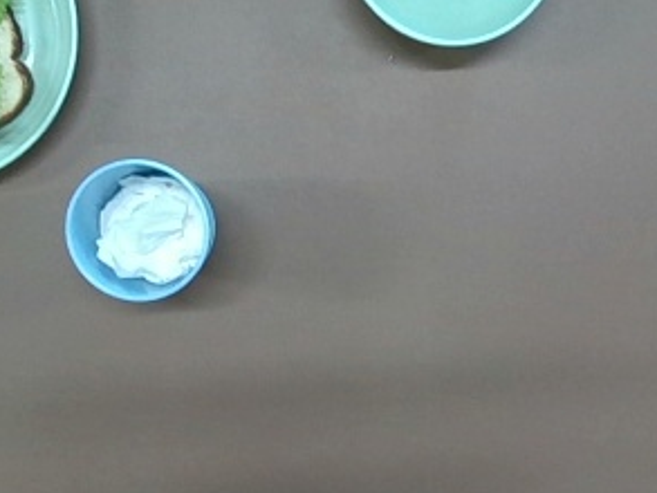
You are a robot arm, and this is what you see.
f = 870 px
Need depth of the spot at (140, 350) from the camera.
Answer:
The camera is 60.2 centimetres from the spot at (140, 350).
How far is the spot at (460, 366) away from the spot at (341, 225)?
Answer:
About 12.9 centimetres, straight-line.
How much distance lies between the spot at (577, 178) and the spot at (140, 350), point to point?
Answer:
Approximately 32.3 centimetres.
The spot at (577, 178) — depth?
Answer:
59.6 centimetres.
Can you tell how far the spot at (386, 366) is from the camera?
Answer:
Its depth is about 60.3 centimetres.
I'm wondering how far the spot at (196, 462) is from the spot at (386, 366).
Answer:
My estimate is 15.0 centimetres.
